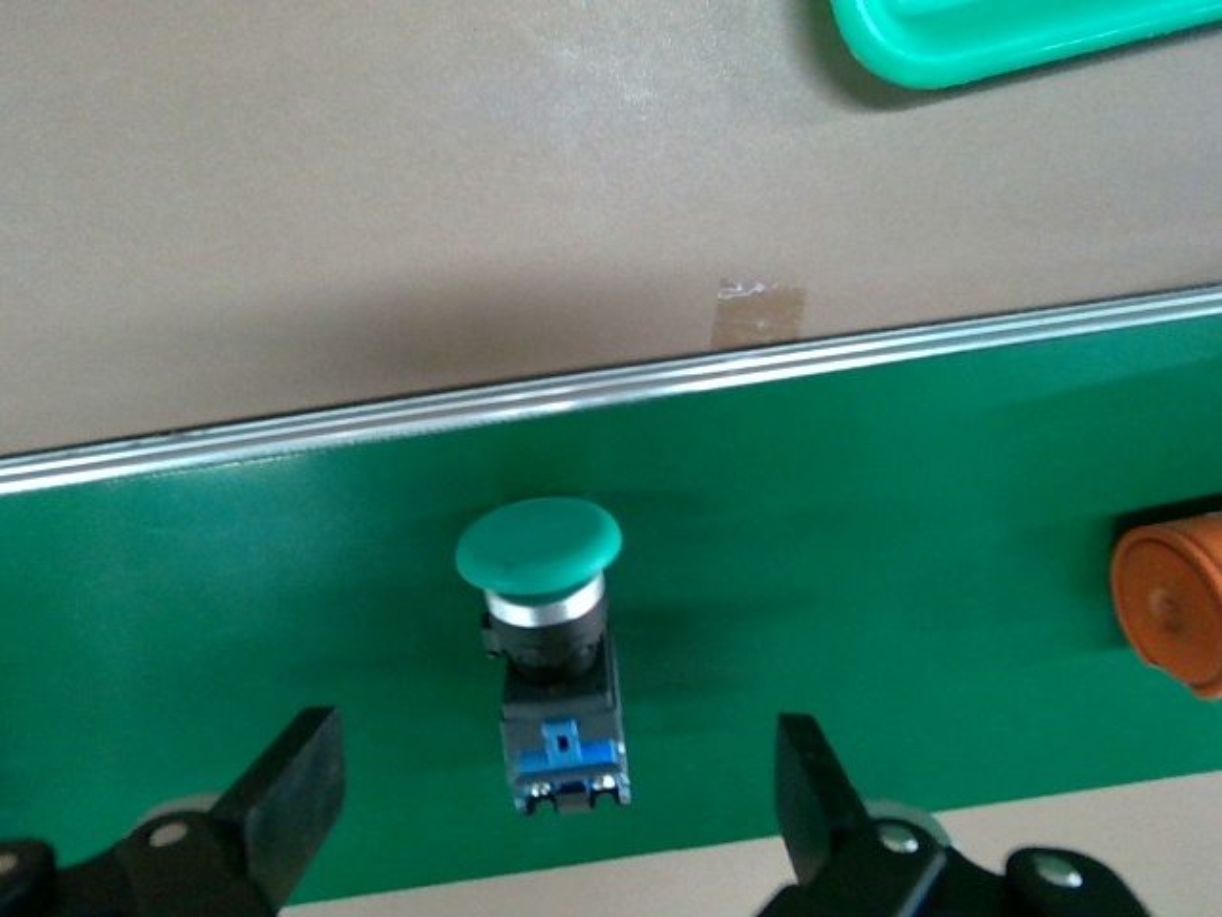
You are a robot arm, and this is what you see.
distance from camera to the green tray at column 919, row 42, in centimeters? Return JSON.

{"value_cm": 20.3}

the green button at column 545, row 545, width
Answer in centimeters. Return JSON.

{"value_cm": 3.9}

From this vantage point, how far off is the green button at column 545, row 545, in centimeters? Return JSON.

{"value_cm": 17.2}

